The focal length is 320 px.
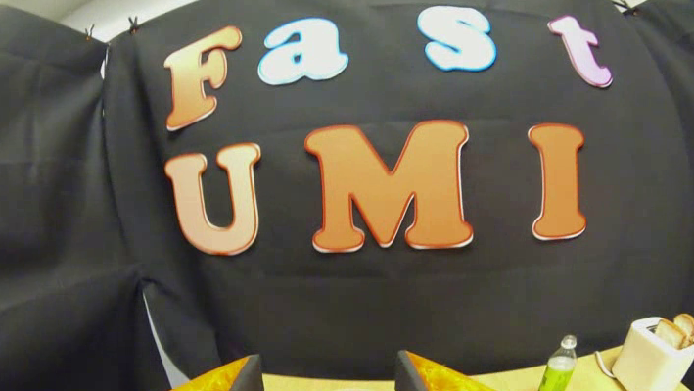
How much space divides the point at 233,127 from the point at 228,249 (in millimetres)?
369

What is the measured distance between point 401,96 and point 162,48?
2.787 ft

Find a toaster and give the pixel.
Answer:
[653,358]

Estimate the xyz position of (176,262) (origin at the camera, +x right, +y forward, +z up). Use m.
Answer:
(-0.550, 0.883, -0.234)

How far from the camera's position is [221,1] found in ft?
2.675

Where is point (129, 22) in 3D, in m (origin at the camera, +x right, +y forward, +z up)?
(-0.886, 0.899, 0.887)

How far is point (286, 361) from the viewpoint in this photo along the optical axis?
73.8 cm

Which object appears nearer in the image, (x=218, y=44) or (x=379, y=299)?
(x=379, y=299)

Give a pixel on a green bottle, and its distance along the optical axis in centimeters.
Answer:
(556, 375), 40.4 centimeters

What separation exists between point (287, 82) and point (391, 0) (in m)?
0.393

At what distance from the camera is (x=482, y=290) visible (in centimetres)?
62.5

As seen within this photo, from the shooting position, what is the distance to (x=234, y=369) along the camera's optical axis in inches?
4.38

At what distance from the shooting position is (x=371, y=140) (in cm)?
67.9

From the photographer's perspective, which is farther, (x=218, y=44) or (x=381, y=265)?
(x=218, y=44)

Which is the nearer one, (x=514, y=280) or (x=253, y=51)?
(x=514, y=280)

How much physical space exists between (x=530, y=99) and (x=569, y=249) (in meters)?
0.409

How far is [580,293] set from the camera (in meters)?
0.595

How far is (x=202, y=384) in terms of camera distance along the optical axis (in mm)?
93

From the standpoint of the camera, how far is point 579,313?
23.38 inches
